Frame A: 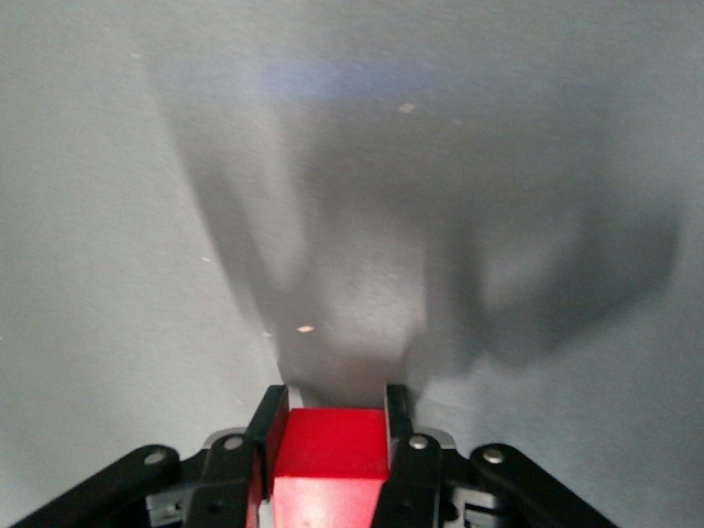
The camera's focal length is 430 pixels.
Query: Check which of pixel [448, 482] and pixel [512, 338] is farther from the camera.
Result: pixel [512, 338]
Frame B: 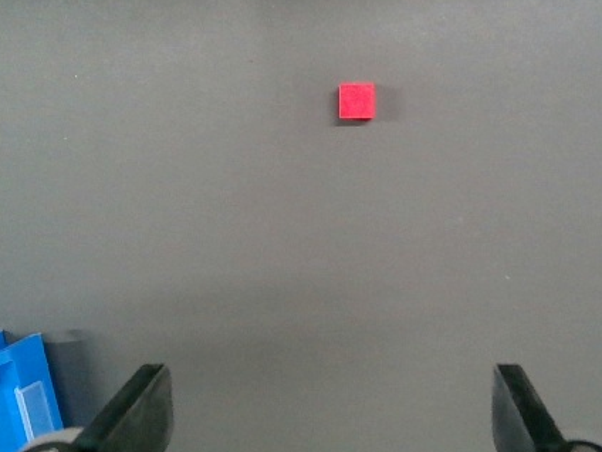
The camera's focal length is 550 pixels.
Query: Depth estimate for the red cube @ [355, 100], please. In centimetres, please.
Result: roughly 57.5 centimetres
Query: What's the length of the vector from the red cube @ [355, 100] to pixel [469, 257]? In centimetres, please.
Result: roughly 21.9 centimetres
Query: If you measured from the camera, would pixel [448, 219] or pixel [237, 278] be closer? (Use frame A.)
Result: pixel [448, 219]
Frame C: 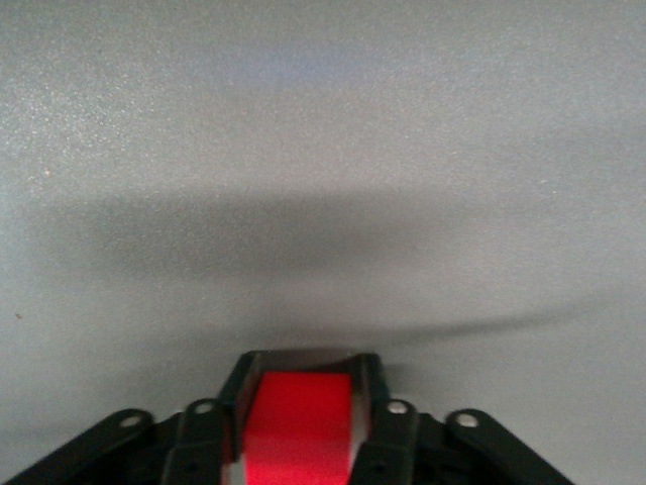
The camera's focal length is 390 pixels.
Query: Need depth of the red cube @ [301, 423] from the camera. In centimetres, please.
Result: roughly 12.7 centimetres
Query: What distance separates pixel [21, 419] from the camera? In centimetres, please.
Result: roughly 16.3 centimetres
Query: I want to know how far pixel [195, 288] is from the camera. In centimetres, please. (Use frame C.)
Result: roughly 14.6 centimetres
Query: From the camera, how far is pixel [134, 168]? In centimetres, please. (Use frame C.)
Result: roughly 13.6 centimetres
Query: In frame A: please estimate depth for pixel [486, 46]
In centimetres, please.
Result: roughly 9.6 centimetres
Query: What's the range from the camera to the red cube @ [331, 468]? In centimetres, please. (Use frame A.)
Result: roughly 12.2 centimetres
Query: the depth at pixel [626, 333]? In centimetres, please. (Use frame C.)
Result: roughly 14.5 centimetres
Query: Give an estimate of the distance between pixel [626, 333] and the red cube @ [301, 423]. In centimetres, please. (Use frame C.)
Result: roughly 12.5 centimetres
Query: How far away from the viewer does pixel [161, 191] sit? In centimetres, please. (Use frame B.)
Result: roughly 63.9 centimetres
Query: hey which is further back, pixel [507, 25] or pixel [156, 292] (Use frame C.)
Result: pixel [156, 292]
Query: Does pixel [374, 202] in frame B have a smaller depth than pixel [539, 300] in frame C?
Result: nope
